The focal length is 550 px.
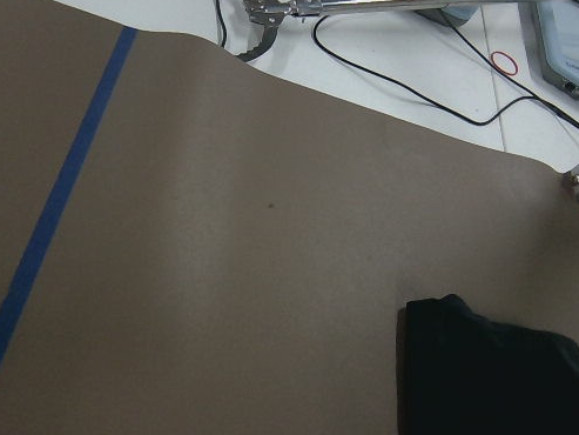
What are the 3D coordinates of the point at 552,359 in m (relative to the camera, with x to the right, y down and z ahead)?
(0.156, 0.084, 0.330)

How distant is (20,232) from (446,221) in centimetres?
27.6

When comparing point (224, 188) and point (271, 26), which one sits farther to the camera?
point (271, 26)

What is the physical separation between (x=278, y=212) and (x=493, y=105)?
436mm

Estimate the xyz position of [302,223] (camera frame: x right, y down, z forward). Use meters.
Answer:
(0.008, 0.004, 0.348)

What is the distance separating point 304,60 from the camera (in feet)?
1.955

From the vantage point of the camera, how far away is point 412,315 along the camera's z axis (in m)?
0.340

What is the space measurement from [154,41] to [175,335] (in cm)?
21.4

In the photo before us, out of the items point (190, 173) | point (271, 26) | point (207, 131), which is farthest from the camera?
point (271, 26)

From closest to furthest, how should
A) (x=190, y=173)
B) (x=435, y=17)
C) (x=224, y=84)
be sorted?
(x=190, y=173), (x=224, y=84), (x=435, y=17)

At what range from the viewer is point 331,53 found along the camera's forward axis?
619mm

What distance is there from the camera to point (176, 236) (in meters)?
0.312

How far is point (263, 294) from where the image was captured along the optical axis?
0.313 meters

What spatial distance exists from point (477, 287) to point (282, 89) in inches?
7.69

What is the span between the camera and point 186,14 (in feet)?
1.861

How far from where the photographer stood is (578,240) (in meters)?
0.430

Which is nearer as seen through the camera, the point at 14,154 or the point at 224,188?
the point at 14,154

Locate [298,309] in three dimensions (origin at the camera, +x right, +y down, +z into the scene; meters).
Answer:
(0.005, 0.053, 0.316)

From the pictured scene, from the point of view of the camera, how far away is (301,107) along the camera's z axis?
0.401m

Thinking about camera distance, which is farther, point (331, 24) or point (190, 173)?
point (331, 24)

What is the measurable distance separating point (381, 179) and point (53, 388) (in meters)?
0.249

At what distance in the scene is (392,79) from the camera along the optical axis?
2.017ft

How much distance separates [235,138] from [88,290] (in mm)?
142
